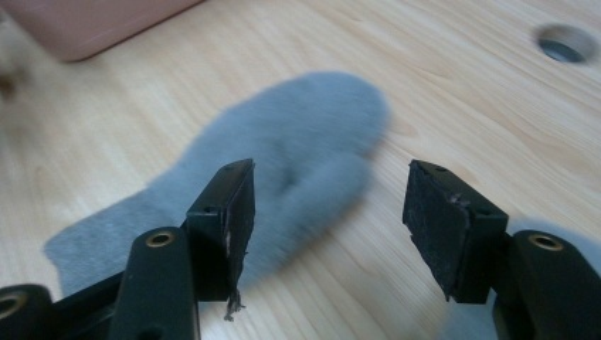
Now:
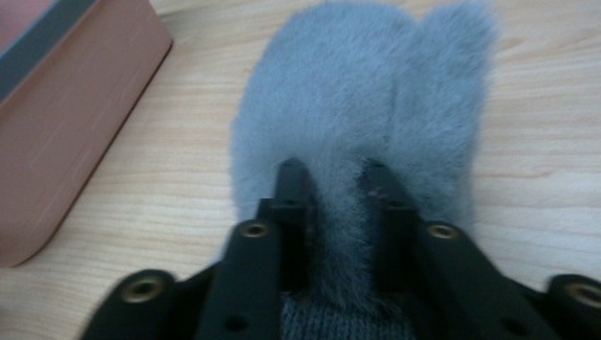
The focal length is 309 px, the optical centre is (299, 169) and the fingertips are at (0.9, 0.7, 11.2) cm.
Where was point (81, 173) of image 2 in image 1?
[130, 28]
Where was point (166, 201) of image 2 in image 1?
[164, 93]
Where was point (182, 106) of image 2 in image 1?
[231, 29]
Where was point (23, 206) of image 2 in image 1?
[79, 26]
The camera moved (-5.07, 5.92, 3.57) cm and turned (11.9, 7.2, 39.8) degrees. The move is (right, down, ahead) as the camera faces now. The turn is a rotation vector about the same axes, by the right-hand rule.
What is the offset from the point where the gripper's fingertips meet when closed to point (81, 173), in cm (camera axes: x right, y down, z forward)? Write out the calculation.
In image 1: (130, 28)
Lens distortion: small
Corrected for the turn = (130, 28) rotated by (-11.9, -7.2, -39.8) degrees = (50, 244)
Disparity in y = 244 - 173 = 71 px
Pixels from centre = 244 - 169 = 75 px
Depth = (focal length * move down - pixels from centre * move ahead) / disparity = (309 * 5.92 - 75 * 3.57) / 71 = (1829.28 - 267.75) / 71 = 1561.53 / 71 = 22.0 cm
Right of the camera ≈ -15.7 cm
Down from the camera ≈ 0.3 cm
From the fingertips = (right, down, depth) - fingertips = (-15.7, 0.3, 22.0) - (0.9, 0.7, 11.2) = (-16.6, -0.4, 10.8) cm
Would closing now pinch that exact spot? no
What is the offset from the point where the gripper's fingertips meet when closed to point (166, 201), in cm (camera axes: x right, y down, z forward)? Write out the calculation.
In image 1: (164, 93)
Lens distortion: small
Corrected for the turn = (164, 93) rotated by (-11.9, -7.2, -39.8) degrees = (120, 275)
Disparity in y = 275 - 201 = 74 px
Pixels from centre = 275 - 169 = 106 px
Depth = (focal length * move down - pixels from centre * move ahead) / disparity = (309 * 5.92 - 106 * 3.57) / 74 = (1829.28 - 378.42) / 74 = 1450.86 / 74 = 19.6 cm
Right of the camera = (x - centre x) * depth / focal length = (166 - 299) * 19.6 / 309 = -8.4 cm
Down from the camera = (y - centre y) * depth / focal length = (201 - 169) * 19.6 / 309 = 2.0 cm
From the fingertips = (right, down, depth) - fingertips = (-8.4, 2.0, 19.6) - (0.9, 0.7, 11.2) = (-9.3, 1.3, 8.4) cm
Would closing now pinch that exact spot? no
